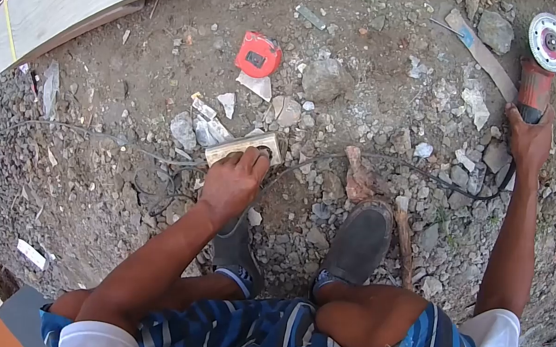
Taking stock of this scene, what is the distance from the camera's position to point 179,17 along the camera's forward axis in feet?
1.633

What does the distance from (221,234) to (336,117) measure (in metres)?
0.335

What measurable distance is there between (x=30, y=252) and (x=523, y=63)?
192.1cm

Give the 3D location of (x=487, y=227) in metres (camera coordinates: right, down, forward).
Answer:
(0.447, 0.120, 0.478)

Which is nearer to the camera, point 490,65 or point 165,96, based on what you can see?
point 490,65

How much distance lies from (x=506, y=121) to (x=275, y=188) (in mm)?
498

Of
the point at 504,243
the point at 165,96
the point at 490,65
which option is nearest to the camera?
the point at 504,243

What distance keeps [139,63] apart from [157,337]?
0.568 m

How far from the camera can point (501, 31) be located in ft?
1.073

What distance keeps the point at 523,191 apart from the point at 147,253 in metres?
0.580

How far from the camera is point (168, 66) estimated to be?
21.71 inches

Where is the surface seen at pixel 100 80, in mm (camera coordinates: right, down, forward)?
(-468, -241, 618)

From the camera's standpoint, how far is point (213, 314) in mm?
454

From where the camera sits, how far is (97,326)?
0.762ft

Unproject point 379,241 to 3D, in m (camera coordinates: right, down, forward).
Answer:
(0.189, 0.126, 0.495)

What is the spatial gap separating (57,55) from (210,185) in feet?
2.334

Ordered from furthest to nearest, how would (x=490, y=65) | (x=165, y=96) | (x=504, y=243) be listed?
(x=165, y=96) → (x=490, y=65) → (x=504, y=243)

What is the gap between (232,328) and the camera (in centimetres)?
43.0

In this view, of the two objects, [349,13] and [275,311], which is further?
[275,311]

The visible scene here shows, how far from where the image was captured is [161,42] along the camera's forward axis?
20.85 inches

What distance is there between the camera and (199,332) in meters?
0.421

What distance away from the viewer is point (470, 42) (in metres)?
0.378

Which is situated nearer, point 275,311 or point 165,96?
point 275,311
